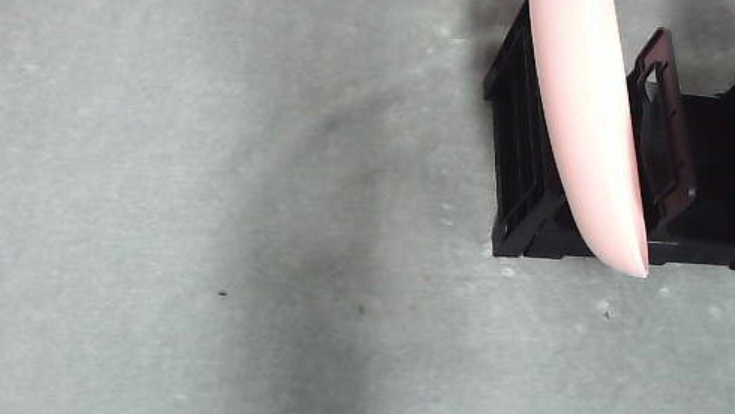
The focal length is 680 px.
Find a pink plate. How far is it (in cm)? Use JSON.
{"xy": [582, 95], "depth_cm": 27.4}
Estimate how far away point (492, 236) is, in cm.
40.0
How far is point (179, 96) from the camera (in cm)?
38.5
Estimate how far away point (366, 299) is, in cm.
37.1
